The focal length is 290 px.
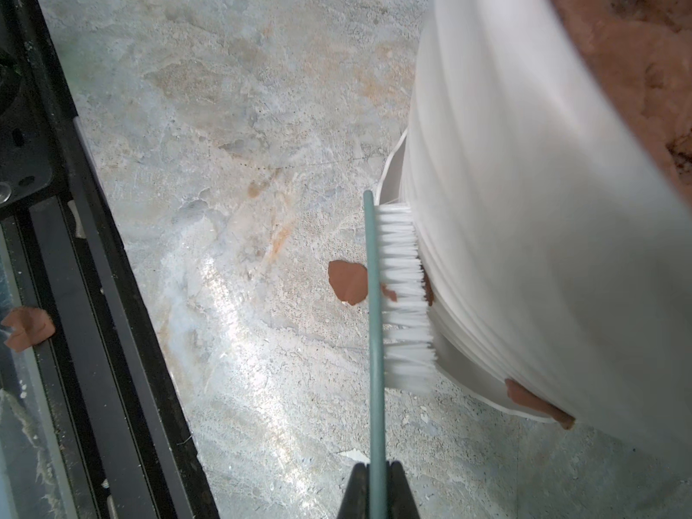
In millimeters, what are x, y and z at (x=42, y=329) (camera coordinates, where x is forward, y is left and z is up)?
(200, 190, -41)

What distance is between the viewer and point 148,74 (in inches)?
8.39

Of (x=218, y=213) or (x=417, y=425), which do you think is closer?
(x=417, y=425)

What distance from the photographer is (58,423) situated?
0.194 m

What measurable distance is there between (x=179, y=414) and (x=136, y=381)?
0.107ft

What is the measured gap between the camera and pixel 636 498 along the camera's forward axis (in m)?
0.171

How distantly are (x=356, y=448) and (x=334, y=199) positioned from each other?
15.1cm

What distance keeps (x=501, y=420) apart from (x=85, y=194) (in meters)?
0.305

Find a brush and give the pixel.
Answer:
[404,296]

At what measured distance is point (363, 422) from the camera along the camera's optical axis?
185 millimetres

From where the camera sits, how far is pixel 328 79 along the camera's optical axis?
205 mm

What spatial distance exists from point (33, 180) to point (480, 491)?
341 mm

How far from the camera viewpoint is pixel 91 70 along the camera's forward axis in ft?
0.708

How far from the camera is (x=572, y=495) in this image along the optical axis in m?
0.173

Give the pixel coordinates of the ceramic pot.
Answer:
(535, 225)

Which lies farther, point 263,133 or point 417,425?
point 263,133

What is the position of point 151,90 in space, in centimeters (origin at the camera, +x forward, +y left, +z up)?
(21.2, 13.3, 10.9)

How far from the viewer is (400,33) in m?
0.203
